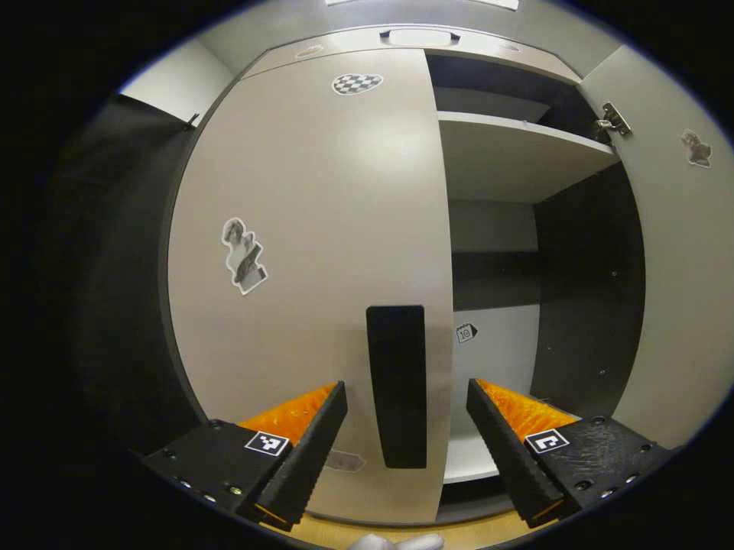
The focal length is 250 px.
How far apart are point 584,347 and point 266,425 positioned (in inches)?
15.52

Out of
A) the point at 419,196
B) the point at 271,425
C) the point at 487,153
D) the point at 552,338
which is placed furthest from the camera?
the point at 552,338

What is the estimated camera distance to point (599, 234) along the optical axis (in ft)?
0.671

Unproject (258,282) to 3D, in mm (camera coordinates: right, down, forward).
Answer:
(-78, 6, 165)

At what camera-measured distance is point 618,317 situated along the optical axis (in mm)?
168

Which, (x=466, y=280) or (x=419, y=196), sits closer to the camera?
(x=419, y=196)

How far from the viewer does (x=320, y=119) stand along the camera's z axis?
6.48 inches

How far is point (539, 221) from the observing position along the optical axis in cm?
37.6

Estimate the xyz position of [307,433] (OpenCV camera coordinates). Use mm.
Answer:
(-30, 77, 84)

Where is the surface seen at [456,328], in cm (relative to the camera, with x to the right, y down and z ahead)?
(16.4, 11.5, 42.4)

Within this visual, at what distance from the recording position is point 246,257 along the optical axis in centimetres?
16.5

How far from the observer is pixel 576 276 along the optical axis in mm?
267

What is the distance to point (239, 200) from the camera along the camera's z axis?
0.556ft

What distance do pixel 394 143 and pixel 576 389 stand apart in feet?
1.448

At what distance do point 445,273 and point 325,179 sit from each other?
0.362 feet

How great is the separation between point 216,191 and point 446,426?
0.282m

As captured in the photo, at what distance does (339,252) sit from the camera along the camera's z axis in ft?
0.515

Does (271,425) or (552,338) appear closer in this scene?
(271,425)

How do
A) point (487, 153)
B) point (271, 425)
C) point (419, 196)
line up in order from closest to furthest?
point (271, 425), point (419, 196), point (487, 153)

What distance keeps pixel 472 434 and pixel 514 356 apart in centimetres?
20.6

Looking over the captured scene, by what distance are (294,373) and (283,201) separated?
14.0cm

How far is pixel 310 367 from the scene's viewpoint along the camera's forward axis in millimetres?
159

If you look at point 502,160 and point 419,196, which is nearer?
point 419,196
